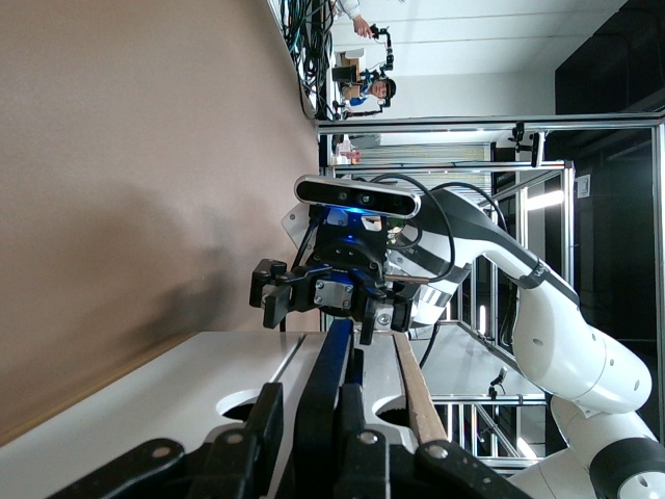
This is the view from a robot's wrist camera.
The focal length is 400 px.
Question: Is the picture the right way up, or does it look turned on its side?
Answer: Turned on its side

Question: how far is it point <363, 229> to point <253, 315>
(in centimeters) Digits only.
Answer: 33.6

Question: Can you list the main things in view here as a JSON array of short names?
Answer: ["robot arm", "camera", "black gripper", "person in a cap", "metal frame", "cables", "white panel with round holes"]

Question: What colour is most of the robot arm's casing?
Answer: White

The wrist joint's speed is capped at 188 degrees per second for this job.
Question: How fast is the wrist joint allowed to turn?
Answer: The wrist joint may turn at up to 188 degrees per second.

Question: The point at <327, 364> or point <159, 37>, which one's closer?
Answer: point at <327, 364>

